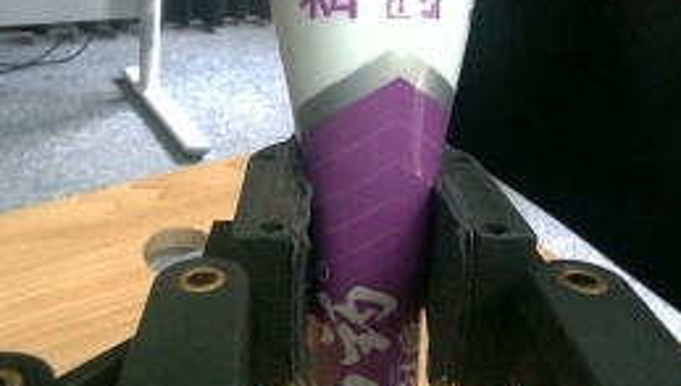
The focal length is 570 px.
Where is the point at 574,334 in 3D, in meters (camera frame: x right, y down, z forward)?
(0.025, 0.015, 0.064)

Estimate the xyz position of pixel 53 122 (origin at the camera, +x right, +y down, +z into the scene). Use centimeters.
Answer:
(-76.8, -19.0, 147.6)

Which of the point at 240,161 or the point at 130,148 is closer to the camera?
the point at 240,161

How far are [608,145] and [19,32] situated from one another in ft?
5.89

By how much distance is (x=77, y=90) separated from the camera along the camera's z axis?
1.62 metres

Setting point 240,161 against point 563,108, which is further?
point 563,108

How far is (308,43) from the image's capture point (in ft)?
0.27

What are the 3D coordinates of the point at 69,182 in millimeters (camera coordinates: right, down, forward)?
(-632, -25, 1292)

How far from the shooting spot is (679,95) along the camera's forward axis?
1.08 m

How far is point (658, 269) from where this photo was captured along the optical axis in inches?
46.32

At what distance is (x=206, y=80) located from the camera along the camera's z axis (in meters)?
1.82

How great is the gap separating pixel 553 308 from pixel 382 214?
0.03m

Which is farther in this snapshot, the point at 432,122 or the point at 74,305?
the point at 74,305

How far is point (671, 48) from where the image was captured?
1080mm

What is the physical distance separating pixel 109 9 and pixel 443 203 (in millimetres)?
1616

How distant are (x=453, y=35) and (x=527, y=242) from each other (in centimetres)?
3.2

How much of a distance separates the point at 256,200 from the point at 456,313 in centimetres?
3.3

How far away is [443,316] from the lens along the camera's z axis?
8.7 centimetres

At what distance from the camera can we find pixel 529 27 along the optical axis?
4.171 ft

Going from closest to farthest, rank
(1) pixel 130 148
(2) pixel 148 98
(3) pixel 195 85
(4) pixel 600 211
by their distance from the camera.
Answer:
(4) pixel 600 211, (1) pixel 130 148, (2) pixel 148 98, (3) pixel 195 85

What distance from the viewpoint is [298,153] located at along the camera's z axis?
0.10 m

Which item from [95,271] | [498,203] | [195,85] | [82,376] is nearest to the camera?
[82,376]

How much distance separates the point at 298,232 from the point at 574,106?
127.2cm
